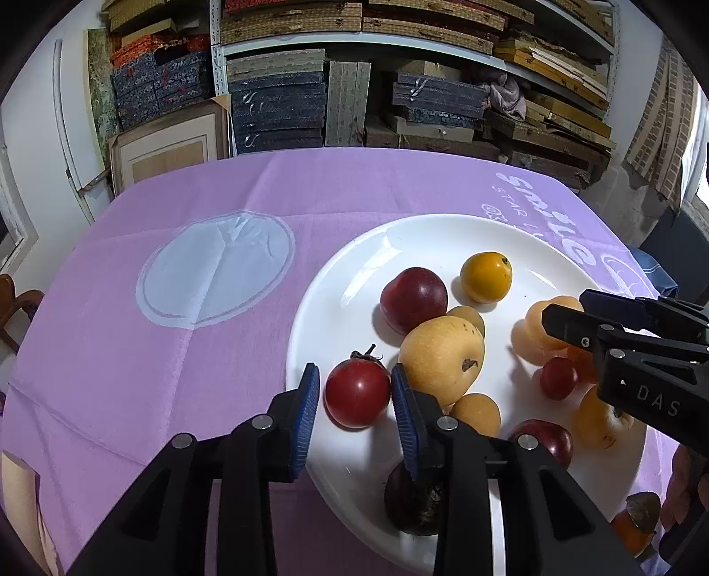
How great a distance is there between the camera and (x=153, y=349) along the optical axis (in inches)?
6.36

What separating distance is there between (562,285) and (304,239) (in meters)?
0.240

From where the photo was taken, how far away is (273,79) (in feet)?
2.505

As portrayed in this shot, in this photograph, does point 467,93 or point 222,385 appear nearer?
point 222,385

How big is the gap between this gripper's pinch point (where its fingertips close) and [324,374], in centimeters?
1.7

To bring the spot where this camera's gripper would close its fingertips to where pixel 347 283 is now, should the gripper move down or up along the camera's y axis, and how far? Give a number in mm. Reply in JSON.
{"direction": "up", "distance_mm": 46}

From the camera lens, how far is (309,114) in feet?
2.977

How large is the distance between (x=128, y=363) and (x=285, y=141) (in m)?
1.121

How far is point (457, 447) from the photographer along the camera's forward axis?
66mm

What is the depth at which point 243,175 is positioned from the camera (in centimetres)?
34.5

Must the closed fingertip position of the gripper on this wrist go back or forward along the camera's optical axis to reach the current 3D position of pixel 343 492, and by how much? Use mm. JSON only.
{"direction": "back", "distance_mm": 39}

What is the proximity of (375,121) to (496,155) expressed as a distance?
0.590m

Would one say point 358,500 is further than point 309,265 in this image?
No

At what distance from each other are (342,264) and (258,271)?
86 mm

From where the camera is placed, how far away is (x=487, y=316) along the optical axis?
18.3cm

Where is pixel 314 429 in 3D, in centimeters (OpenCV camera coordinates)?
(-1.8, 5.5, 10.9)

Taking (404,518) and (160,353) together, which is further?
(160,353)

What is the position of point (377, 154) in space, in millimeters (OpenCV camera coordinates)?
(35, -245, 403)

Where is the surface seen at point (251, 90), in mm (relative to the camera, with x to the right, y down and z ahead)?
(-417, -849, 783)

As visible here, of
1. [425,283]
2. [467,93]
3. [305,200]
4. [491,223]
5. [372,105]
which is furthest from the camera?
[372,105]

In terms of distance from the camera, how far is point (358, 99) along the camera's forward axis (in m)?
0.884

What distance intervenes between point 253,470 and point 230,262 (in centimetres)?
20.3

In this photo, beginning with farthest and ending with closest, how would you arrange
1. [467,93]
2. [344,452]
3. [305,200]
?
[467,93] > [305,200] > [344,452]

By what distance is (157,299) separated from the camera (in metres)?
0.192

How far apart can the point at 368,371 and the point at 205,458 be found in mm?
77

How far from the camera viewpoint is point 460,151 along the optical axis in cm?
101.5

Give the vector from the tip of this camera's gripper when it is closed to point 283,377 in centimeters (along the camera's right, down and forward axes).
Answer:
(-4.4, 1.1, 2.7)
